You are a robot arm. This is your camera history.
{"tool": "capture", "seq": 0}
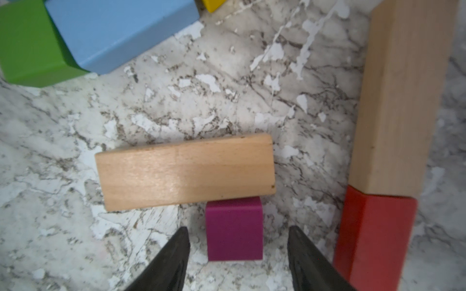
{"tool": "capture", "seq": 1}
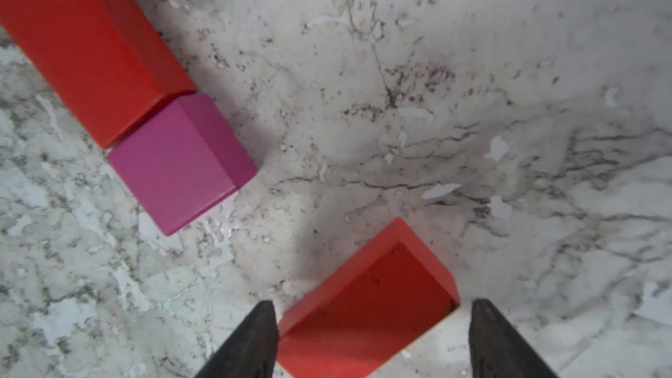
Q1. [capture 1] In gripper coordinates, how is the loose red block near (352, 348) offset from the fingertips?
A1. left: 0.5 centimeters, then down: 1.2 centimeters, then back: 0.1 centimeters

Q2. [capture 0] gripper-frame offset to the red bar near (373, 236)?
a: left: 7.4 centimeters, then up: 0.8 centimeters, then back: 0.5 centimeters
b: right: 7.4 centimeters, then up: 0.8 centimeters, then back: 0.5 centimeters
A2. b: right: 7.4 centimeters, then up: 0.8 centimeters, then back: 0.5 centimeters

